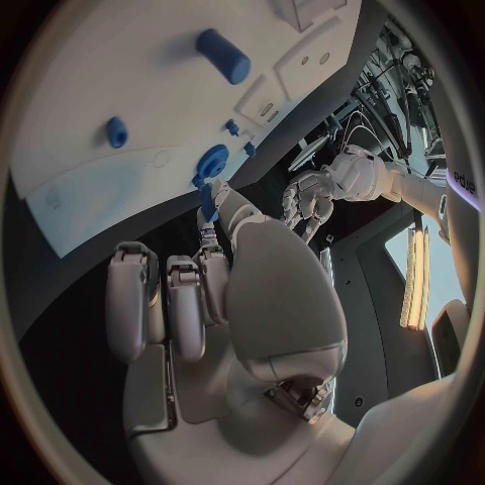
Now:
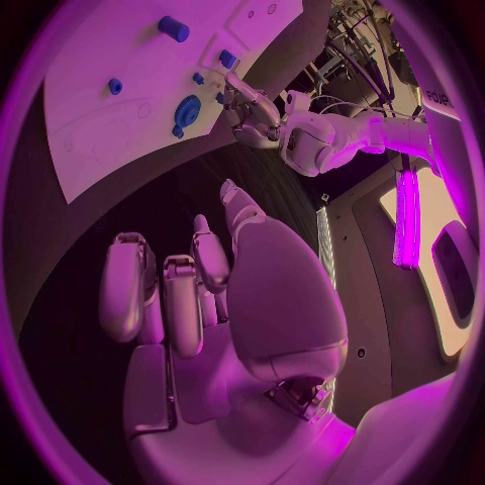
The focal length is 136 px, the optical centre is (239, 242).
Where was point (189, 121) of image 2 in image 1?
[214, 173]
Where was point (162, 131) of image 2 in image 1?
[180, 180]
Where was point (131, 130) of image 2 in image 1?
[143, 181]
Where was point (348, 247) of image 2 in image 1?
[350, 292]
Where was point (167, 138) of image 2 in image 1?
[184, 187]
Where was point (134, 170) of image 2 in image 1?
[144, 217]
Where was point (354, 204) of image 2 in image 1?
[358, 248]
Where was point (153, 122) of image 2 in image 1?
[170, 172]
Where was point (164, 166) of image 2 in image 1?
[177, 211]
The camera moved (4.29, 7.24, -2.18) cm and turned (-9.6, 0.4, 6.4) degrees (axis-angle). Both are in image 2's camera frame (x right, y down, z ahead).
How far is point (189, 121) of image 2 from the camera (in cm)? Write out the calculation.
In image 1: (214, 173)
Lens distortion: too large to triangulate
Depth by eye ≈ 22.4 cm
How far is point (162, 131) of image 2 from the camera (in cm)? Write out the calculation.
In image 1: (180, 180)
Lens distortion: too large to triangulate
Depth by eye ≈ 20.8 cm
